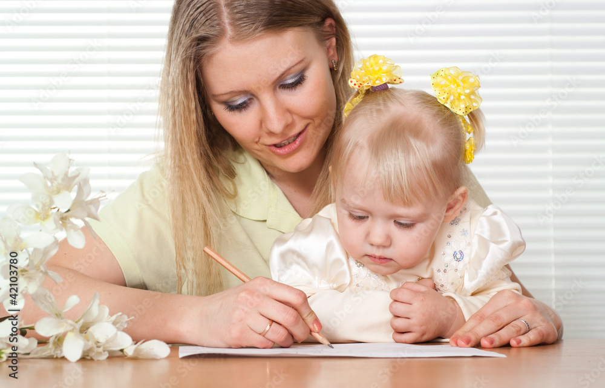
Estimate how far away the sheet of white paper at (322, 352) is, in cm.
129.2
